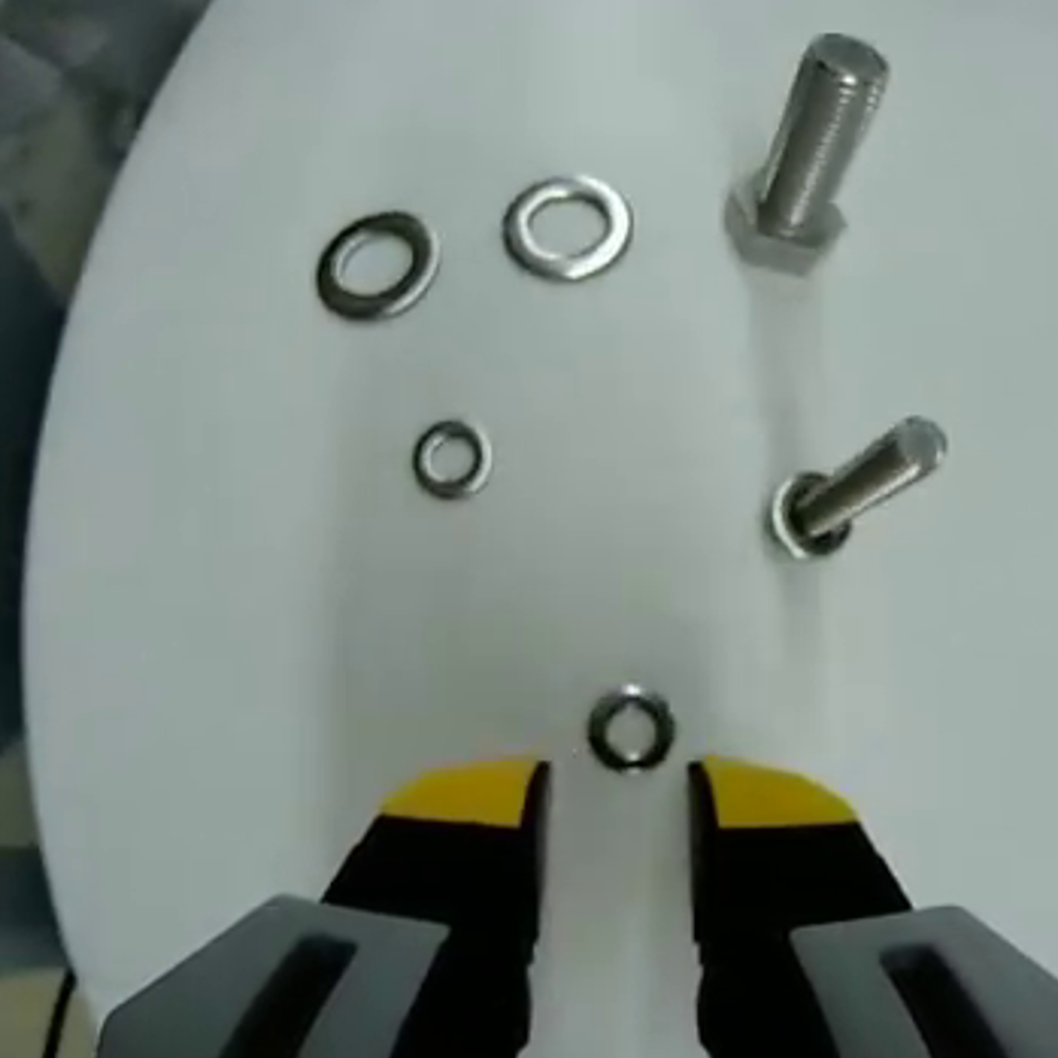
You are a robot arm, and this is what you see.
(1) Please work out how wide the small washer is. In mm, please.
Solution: 19 millimeters.
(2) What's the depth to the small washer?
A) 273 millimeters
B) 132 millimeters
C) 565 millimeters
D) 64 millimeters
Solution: B)
